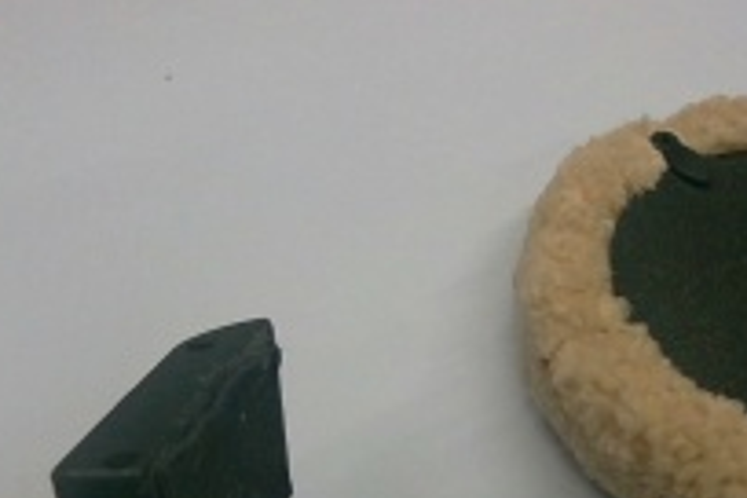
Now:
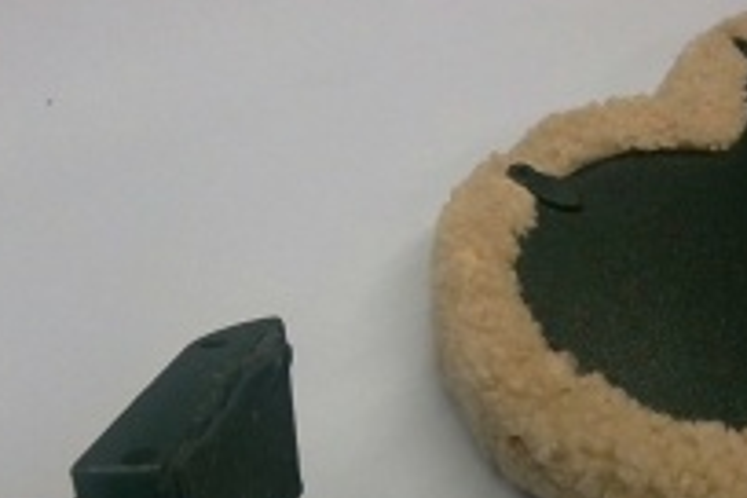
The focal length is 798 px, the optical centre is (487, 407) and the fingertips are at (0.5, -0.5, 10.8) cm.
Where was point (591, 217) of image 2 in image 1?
[714, 196]
